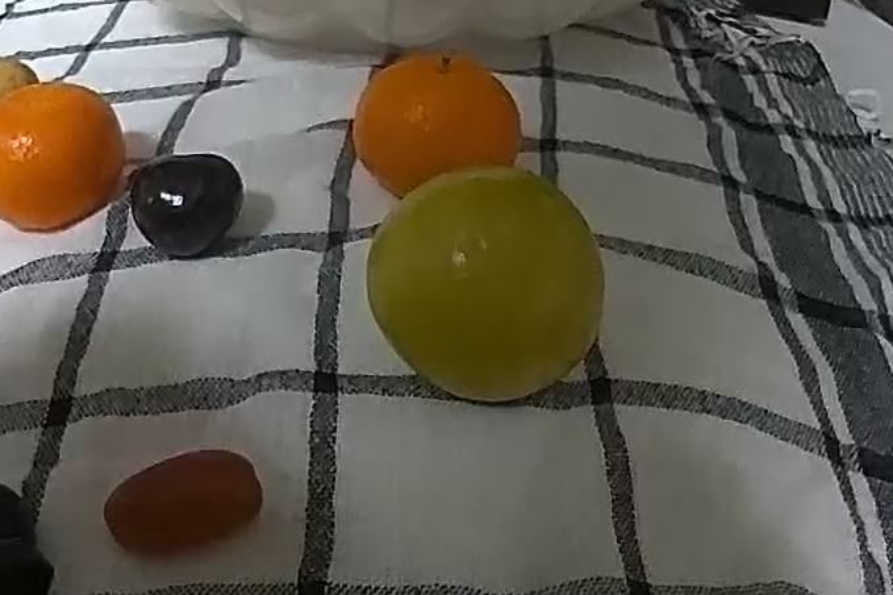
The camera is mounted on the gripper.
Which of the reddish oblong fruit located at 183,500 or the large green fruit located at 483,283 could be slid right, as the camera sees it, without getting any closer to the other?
The large green fruit.
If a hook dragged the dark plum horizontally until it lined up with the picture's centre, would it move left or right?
Right.
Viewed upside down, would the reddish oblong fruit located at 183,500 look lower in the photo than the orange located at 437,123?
No.
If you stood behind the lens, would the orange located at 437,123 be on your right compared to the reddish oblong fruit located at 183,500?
Yes.
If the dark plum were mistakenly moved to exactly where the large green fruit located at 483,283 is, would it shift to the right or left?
Right.
